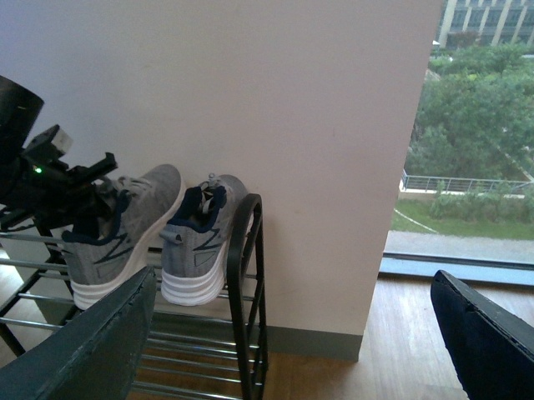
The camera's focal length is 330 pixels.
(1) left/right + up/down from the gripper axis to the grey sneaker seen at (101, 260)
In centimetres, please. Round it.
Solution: 21 centimeters left, 19 centimeters down
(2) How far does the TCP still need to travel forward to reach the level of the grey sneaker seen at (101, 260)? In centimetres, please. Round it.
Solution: 23 centimeters
